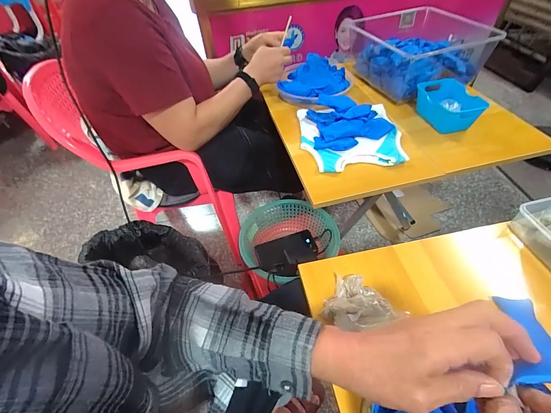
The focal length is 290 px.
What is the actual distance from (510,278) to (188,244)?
0.680 metres

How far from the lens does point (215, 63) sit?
3.004ft

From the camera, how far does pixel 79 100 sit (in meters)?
0.673

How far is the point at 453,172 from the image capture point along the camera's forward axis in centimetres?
61.0

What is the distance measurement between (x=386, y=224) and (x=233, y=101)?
0.790 meters

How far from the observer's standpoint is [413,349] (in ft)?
0.719

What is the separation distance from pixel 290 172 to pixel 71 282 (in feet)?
2.424

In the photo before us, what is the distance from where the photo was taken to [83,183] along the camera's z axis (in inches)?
58.56

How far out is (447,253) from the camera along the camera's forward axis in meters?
0.485

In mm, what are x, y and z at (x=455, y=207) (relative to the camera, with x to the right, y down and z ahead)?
(739, 5, 1177)

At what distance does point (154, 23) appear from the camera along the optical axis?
1.919 feet

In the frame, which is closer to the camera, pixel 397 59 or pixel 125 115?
pixel 125 115

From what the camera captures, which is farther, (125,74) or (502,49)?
(502,49)

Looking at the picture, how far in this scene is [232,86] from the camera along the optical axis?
2.381ft

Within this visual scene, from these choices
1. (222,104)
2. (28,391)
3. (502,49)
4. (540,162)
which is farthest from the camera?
(502,49)

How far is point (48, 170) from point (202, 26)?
1203 millimetres

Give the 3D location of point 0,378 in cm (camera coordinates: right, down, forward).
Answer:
(-15.6, 9.8, 16.4)

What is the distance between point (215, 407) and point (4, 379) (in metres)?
0.279

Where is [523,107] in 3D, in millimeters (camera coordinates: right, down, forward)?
(1379, -551, 1597)

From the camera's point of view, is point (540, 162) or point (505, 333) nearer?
point (505, 333)

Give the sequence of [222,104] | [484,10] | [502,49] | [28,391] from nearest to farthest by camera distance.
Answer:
1. [28,391]
2. [222,104]
3. [484,10]
4. [502,49]

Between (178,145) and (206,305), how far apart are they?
54.9cm

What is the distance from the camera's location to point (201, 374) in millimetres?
386
